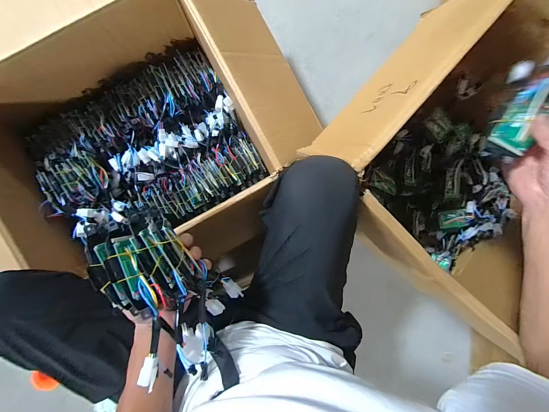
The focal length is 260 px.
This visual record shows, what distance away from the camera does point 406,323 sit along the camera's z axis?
0.848 m

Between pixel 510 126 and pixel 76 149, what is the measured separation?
2.946 feet

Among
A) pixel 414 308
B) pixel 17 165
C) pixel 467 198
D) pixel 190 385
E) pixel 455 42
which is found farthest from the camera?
pixel 414 308

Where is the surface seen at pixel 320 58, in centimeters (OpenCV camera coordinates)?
(14.6, -46.8, 82.7)

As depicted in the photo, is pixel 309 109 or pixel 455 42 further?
pixel 309 109

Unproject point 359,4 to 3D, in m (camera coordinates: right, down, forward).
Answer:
(0.271, -0.644, 0.835)

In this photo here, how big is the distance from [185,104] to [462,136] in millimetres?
762

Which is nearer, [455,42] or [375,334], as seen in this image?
[455,42]

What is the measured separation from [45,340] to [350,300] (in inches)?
32.29

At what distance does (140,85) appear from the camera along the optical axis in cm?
65.3

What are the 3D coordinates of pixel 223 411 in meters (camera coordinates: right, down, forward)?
(-0.060, 0.243, 0.308)

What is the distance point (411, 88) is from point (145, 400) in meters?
0.606

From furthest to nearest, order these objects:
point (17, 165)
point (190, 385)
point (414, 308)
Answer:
point (414, 308) → point (17, 165) → point (190, 385)

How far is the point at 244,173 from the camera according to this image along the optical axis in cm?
67.8

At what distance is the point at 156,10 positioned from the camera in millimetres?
572

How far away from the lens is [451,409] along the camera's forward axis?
0.833 feet

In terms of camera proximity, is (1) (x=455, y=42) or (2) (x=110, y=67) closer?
(1) (x=455, y=42)

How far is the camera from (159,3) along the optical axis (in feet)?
1.814

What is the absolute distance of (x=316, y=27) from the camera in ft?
2.724

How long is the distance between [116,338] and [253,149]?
1.613 ft

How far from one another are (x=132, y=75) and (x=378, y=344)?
107.0 centimetres

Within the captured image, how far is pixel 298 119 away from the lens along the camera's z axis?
1.935 ft

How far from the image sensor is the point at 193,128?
0.695m
